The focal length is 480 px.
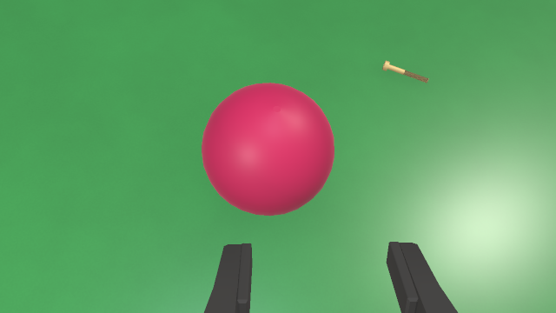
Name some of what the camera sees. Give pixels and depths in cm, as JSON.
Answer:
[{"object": "bolt", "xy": [403, 71], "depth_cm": 27.8}, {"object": "ball", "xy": [268, 149], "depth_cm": 18.0}]

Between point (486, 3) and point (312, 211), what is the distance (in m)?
0.206

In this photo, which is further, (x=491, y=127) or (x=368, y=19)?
(x=368, y=19)

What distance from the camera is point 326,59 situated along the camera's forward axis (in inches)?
11.06

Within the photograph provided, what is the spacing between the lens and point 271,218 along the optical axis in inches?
8.77

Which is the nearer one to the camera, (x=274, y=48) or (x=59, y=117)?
(x=59, y=117)

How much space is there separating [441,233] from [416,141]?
5.3 centimetres

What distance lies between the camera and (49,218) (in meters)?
0.209

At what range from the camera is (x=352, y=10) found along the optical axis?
30.6 cm

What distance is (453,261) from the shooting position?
8.80 inches

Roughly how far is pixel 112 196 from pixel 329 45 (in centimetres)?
15.1

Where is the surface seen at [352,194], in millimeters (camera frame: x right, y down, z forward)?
(36, 18, 235)

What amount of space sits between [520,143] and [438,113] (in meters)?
0.047

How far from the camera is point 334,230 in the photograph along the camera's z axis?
0.224 metres

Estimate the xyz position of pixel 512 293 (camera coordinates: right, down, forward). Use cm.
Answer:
(10.6, 6.2, 21.9)

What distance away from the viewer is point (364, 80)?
276 mm

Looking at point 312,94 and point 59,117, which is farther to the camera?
point 312,94

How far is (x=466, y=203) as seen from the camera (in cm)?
24.1
